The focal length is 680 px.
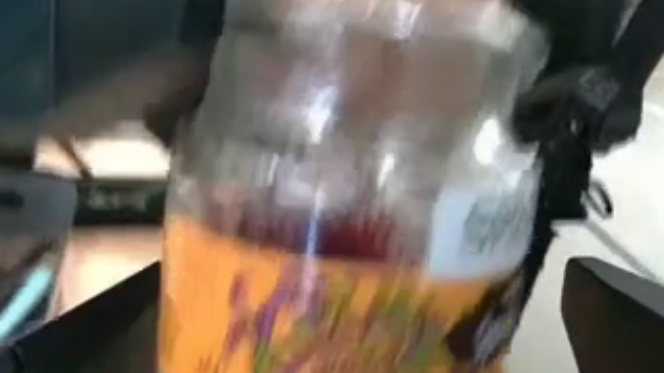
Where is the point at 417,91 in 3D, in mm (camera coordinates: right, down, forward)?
(8, -9, 64)

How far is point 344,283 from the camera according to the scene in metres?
0.064

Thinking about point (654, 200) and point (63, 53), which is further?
point (654, 200)

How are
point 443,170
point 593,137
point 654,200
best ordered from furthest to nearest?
point 654,200 > point 593,137 > point 443,170

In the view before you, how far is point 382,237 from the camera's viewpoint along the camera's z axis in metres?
0.063

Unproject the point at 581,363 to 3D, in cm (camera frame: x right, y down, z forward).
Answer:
(3.7, 2.6, 10.2)

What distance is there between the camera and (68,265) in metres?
0.562

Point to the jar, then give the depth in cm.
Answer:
(352, 223), 6.3 cm

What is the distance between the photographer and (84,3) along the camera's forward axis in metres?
0.067

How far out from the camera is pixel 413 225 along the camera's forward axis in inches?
2.51

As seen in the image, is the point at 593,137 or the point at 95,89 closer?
the point at 95,89

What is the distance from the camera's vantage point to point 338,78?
2.45 inches

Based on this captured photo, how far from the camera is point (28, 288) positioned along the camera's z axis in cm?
52.1

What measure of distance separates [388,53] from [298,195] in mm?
16

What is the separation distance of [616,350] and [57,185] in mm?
585

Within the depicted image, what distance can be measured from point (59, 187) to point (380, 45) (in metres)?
0.595

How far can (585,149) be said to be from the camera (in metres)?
0.770
